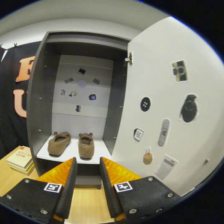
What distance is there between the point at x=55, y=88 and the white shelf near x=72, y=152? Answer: 409 millimeters.
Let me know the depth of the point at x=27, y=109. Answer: 247 millimeters.
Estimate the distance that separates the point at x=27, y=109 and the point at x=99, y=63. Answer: 502 millimeters.
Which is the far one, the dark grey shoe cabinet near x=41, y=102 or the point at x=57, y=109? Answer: The point at x=57, y=109.
